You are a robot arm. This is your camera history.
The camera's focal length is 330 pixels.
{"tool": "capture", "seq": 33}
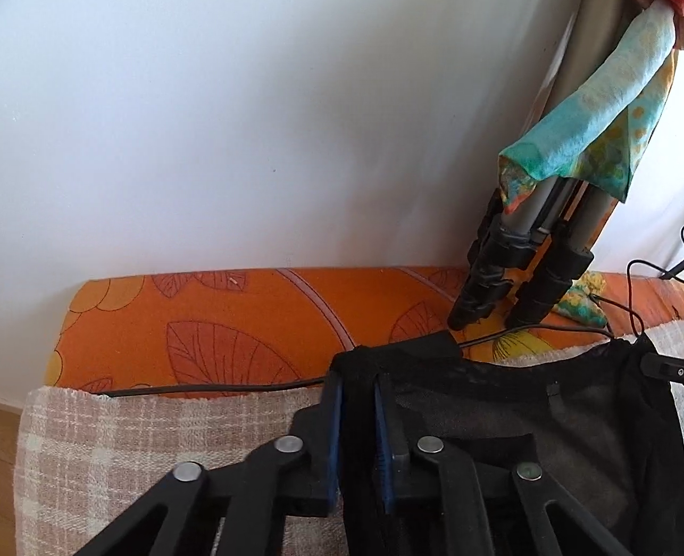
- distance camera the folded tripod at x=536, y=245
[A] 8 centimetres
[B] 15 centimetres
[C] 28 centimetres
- [B]
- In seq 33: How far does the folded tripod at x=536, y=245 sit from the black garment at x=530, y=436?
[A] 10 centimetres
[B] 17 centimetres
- [A]
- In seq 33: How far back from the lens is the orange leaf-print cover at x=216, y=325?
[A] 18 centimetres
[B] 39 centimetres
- [A]
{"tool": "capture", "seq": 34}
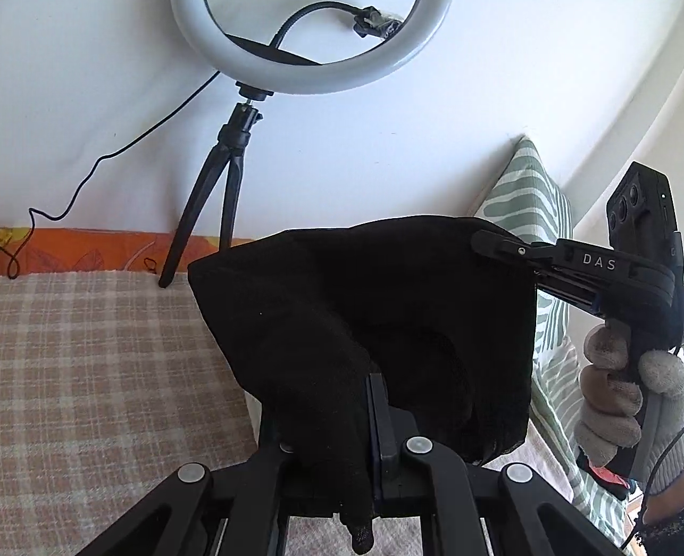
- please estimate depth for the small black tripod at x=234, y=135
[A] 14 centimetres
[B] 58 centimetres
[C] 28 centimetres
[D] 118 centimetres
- [C]
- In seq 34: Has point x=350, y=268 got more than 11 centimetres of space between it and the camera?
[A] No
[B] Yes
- [B]
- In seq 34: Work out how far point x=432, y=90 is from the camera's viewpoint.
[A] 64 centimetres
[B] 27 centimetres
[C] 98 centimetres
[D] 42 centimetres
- [D]
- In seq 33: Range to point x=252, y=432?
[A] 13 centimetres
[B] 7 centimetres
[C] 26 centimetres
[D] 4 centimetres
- [A]
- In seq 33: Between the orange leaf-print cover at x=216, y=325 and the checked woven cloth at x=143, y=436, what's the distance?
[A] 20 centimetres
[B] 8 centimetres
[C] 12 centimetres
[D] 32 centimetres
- [B]
